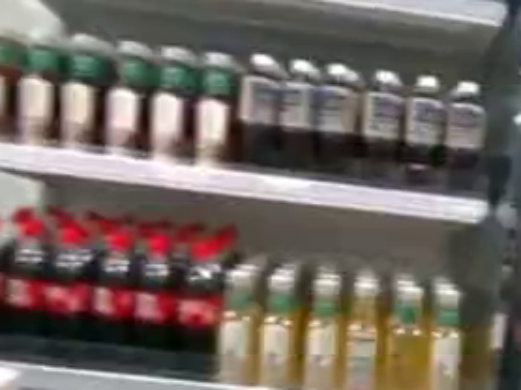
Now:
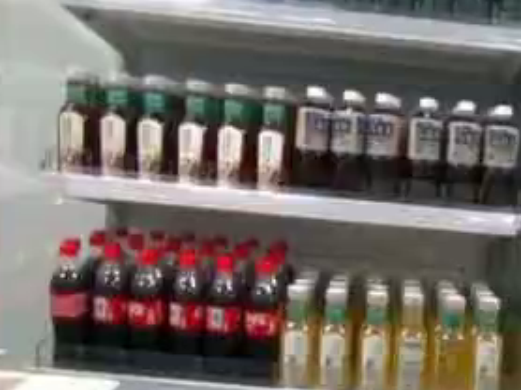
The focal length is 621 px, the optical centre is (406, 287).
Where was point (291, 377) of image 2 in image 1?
[229, 373]
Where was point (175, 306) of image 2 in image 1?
[101, 291]
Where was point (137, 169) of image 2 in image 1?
[62, 138]
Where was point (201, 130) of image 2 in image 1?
[136, 97]
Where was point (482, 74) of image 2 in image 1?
[447, 48]
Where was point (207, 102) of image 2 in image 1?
[141, 66]
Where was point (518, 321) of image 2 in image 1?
[479, 317]
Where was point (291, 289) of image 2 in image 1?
[232, 276]
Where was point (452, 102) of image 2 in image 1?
[412, 77]
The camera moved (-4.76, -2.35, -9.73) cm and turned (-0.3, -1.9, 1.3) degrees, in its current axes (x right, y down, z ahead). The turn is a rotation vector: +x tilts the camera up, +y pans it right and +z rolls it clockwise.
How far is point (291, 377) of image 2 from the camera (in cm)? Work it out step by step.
In image 1: (229, 373)
Lens distortion: small
With the camera's turn undone = (229, 373) rotated by (0.3, 1.9, -1.3) degrees = (253, 373)
Disparity in x = 253 - 291 = -38 px
Pixels from centre = 253 - 406 = -153 px
Depth = (focal length * move right - pixels from centre * move ahead) / disparity = (621 * (-4.76) - (-153) * (-9.73)) / (-38) = (-2955.96 - 1488.69) / (-38) = -4444.65 / (-38) = 117.0 cm
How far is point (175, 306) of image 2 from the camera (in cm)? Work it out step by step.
In image 1: (101, 291)
Lens distortion: small
With the camera's turn undone = (101, 291) rotated by (0.3, 1.9, -1.3) degrees = (126, 294)
Disparity in x = 126 - 175 = -49 px
Pixels from centre = 126 - 406 = -280 px
Depth = (focal length * move right - pixels from centre * move ahead) / disparity = (621 * (-4.76) - (-280) * (-9.73)) / (-49) = (-2955.96 - 2724.4) / (-49) = -5680.36 / (-49) = 115.9 cm
